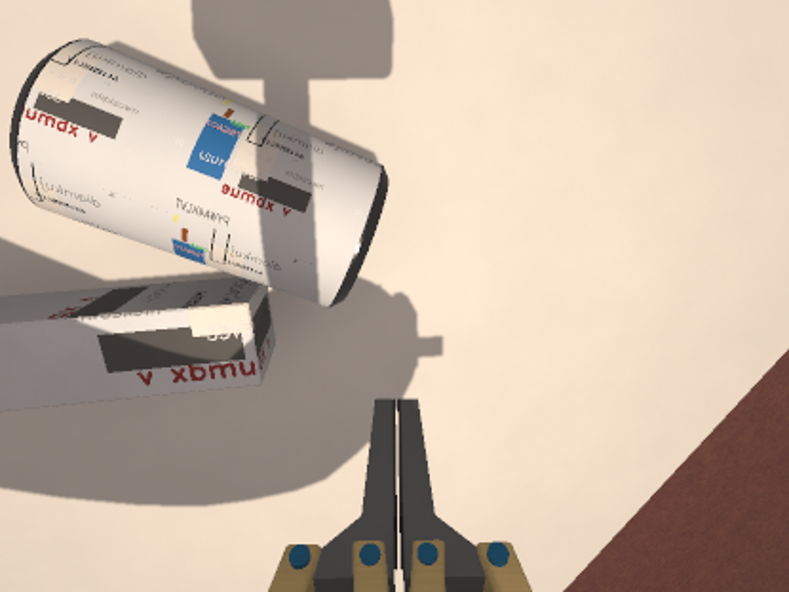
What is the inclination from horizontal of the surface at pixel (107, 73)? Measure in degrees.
50°
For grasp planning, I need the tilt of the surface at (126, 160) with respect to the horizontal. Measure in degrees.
3°
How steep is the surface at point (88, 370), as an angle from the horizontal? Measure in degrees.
0°
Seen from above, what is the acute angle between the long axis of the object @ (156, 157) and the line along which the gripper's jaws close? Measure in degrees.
23°
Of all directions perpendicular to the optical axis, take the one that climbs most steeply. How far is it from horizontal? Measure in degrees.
19°
